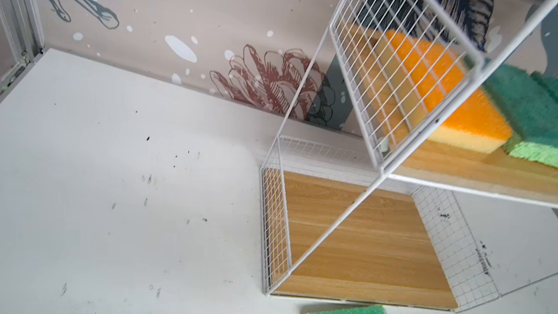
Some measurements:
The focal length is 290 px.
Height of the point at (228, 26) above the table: 11.0 cm
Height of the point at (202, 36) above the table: 8.1 cm
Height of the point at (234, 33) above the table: 10.3 cm
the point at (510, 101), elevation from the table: 27.0 cm
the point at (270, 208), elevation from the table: 1.6 cm
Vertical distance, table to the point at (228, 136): 0.0 cm
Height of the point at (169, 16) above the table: 9.6 cm
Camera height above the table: 35.9 cm
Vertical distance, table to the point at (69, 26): 2.8 cm
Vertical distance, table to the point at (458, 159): 24.6 cm
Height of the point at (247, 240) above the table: 0.0 cm
